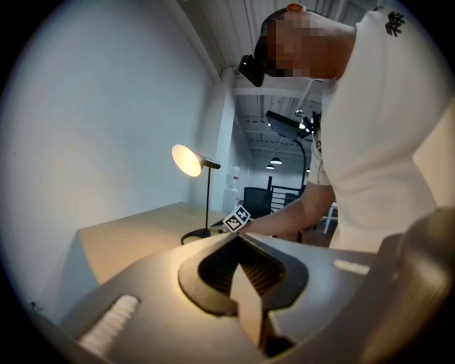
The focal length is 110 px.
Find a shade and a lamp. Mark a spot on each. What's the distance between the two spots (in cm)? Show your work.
Shade: pixel (179, 156), depth ≈ 43.1 cm
Lamp: pixel (193, 165), depth ≈ 44.3 cm
Gap across the image ≈ 7.3 cm
Depth gap = 44.3 − 43.1 = 1.2 cm
Straight-line distance = √(gap across the image² + depth gap²) = √(7.3² + 1.2²) = 7.4 cm
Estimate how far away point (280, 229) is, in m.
0.389
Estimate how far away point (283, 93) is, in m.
1.301
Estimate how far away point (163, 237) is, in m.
0.482
